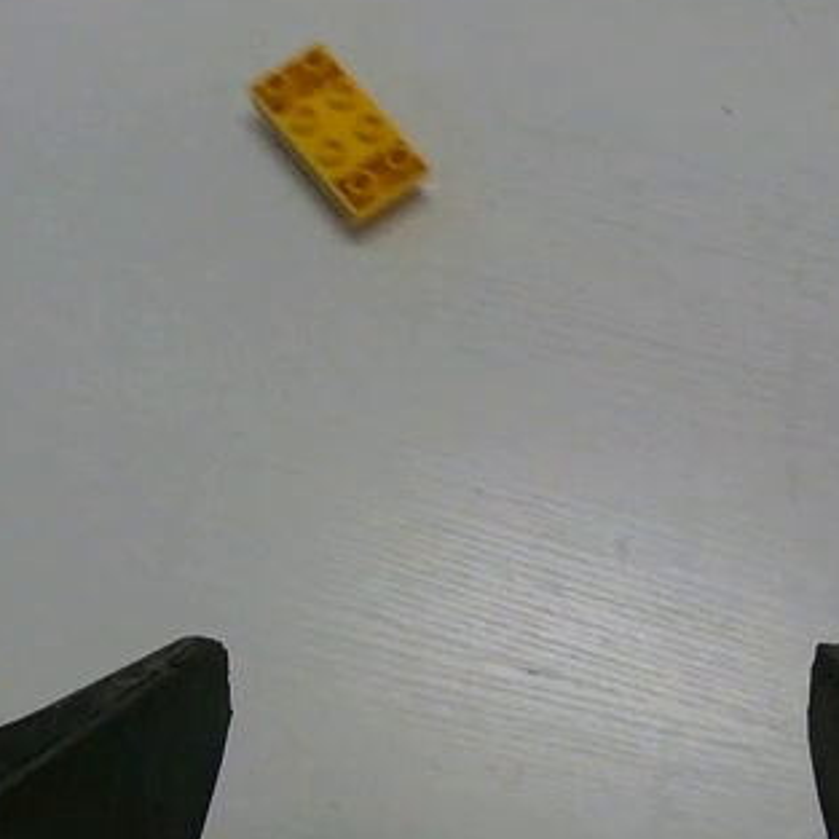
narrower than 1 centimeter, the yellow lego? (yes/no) no
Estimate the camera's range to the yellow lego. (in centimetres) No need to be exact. 36 centimeters
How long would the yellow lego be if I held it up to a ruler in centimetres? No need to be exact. 6 centimeters
